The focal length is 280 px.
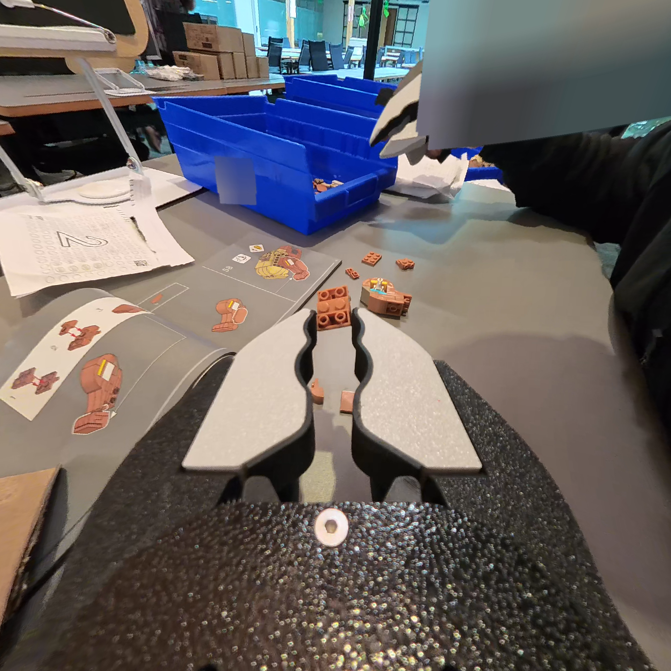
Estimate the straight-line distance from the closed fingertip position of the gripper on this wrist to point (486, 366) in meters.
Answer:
0.162

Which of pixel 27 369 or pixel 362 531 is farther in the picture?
pixel 27 369

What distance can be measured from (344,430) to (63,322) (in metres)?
0.199

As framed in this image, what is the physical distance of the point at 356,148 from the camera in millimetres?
456

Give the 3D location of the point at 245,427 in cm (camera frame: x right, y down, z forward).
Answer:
(-2.3, 2.3, 7.1)

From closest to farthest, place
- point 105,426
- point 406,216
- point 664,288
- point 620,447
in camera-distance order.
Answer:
point 105,426 < point 620,447 < point 664,288 < point 406,216

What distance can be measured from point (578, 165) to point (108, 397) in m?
0.594

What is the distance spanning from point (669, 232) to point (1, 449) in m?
0.519

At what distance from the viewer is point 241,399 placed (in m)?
0.079

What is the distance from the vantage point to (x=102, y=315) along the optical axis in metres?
0.191

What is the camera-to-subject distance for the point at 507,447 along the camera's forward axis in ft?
0.219

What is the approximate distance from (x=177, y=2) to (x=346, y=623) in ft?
12.293

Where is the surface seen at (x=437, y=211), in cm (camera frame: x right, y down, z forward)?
(16.6, -20.2, 46.0)

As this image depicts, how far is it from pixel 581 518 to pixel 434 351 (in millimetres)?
134

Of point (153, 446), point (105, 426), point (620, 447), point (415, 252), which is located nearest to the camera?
point (153, 446)

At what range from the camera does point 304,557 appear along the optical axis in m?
0.045

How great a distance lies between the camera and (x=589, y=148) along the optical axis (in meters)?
0.386

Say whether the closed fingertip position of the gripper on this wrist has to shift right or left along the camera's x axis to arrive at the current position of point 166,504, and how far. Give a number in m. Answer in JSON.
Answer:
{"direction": "left", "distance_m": 0.033}

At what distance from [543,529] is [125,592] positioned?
7.1cm

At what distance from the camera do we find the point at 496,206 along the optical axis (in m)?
0.495

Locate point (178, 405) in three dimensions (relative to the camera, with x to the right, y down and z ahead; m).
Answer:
(-0.043, 0.019, 0.077)

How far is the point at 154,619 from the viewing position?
3.9 cm

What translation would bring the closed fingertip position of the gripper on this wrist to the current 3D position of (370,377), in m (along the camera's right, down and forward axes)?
(0.011, 0.024, -0.057)

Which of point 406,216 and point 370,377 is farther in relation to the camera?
point 406,216

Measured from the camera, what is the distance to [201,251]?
1.063 ft

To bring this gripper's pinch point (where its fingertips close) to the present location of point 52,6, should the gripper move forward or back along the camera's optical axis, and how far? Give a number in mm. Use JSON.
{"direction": "forward", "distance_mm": 178}

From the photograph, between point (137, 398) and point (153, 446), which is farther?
point (137, 398)
